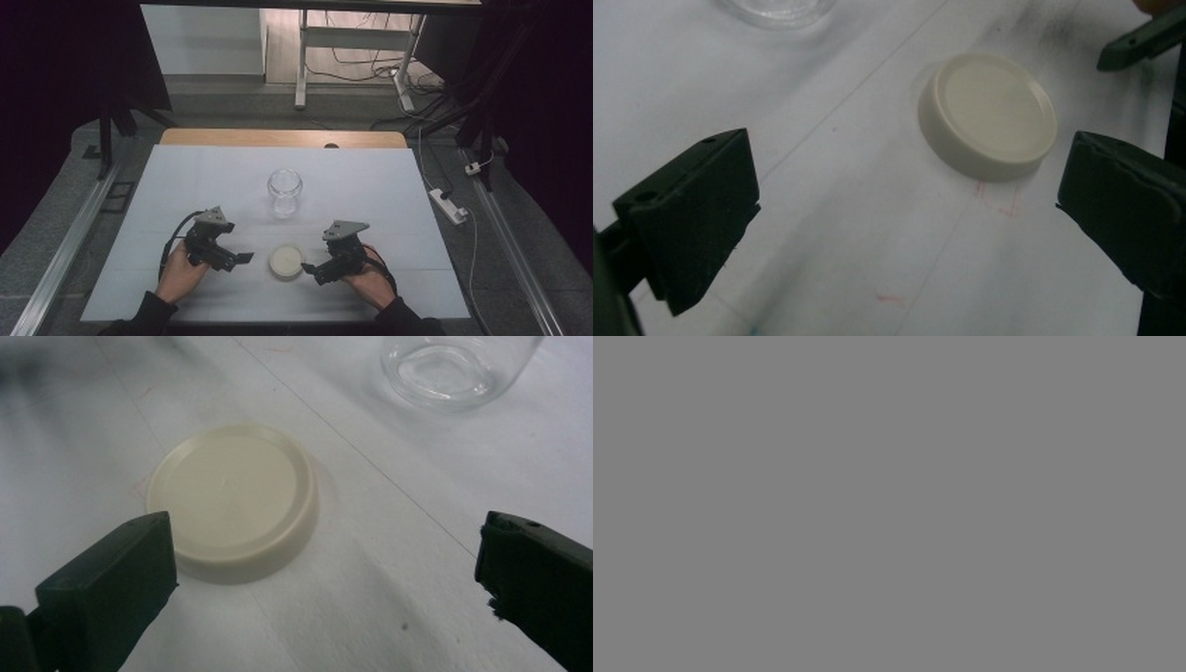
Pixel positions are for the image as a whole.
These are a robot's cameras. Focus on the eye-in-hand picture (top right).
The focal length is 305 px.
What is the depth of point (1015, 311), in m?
0.146
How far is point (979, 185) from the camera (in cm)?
17.4
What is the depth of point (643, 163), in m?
0.138
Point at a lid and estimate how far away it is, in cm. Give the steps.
Position in the image: (988, 115)
Edge pixels: (939, 70), (1036, 167)
Size in pixels = sqrt((1036 - 939)^2 + (167 - 70)^2) = 137 px
Physical size ≈ 7.9 cm
Depth = focal length * physical size / size in pixels = 305 * 7.9 / 137 = 17.6 cm
